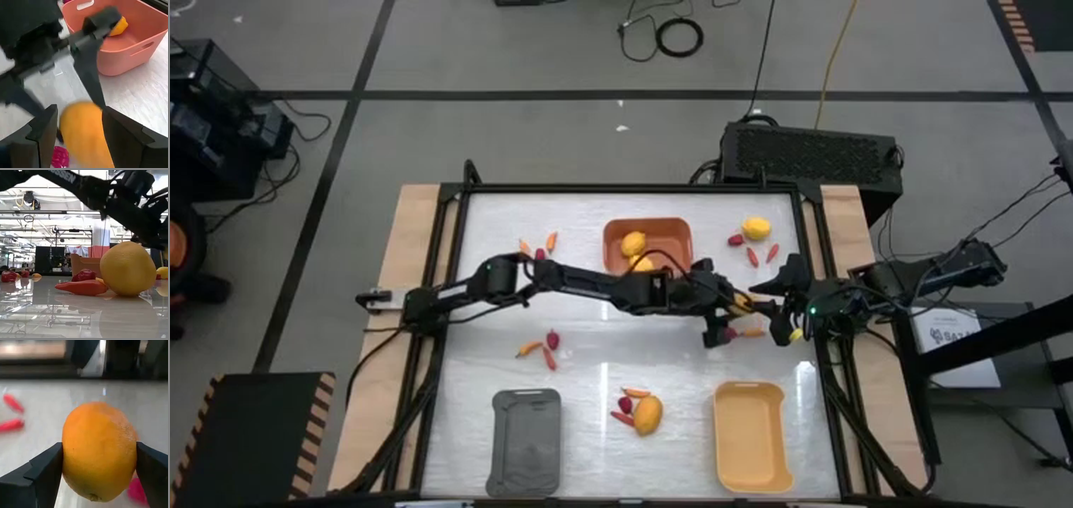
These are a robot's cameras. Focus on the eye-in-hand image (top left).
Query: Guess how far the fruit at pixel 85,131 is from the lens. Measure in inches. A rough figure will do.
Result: 5 inches
